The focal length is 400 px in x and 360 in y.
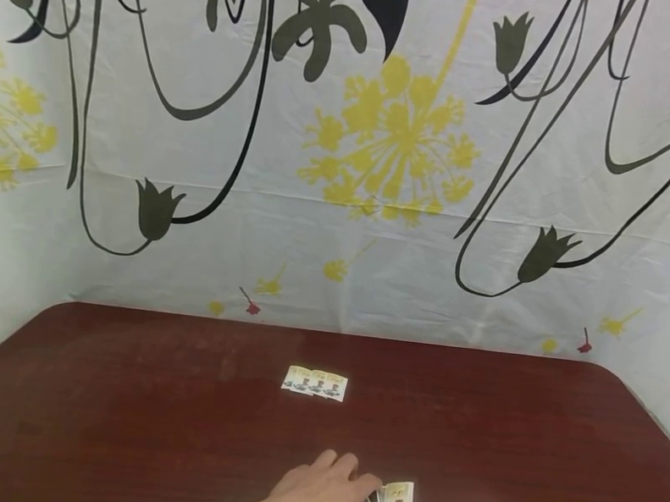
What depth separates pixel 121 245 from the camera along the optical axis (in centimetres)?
63.6

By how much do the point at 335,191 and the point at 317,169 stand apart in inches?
1.66

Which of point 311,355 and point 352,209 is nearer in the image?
point 352,209

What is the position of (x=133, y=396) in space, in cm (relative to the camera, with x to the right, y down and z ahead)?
(-27.0, 21.7, 54.6)

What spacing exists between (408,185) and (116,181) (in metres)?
0.42

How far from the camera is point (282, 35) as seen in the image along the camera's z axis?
48.3 centimetres

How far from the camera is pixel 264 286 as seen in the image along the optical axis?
2.218ft

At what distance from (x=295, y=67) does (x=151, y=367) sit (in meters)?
0.50

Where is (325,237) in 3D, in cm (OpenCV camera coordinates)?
(-1.4, -2.3, 61.8)

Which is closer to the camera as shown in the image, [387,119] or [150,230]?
[387,119]

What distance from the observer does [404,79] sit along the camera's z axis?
510mm

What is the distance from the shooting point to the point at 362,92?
511 mm

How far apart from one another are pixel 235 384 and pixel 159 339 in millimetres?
165

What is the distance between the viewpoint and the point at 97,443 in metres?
0.47

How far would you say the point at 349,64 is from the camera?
494mm

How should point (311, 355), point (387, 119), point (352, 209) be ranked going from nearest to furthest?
1. point (387, 119)
2. point (352, 209)
3. point (311, 355)

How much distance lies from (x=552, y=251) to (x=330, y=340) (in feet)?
1.29

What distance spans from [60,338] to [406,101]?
2.099ft

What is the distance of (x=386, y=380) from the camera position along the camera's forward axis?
631mm

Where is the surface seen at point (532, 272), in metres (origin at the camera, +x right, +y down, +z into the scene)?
(0.318, 0.038, 0.646)

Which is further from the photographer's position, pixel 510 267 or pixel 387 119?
pixel 510 267

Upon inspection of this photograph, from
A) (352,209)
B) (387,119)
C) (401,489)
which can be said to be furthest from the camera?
(352,209)

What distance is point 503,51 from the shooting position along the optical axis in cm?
49.1
